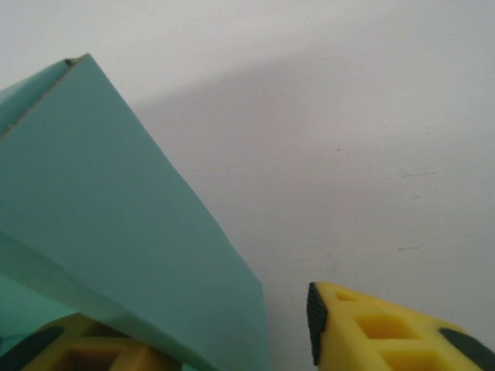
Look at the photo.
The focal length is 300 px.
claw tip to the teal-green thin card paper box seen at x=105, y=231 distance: 0.057 m
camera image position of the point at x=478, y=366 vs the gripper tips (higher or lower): lower
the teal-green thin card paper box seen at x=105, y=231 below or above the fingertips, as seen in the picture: above
